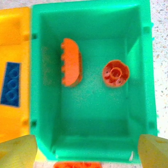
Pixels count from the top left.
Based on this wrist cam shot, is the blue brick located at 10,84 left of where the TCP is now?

yes

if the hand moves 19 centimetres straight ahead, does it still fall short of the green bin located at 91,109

no

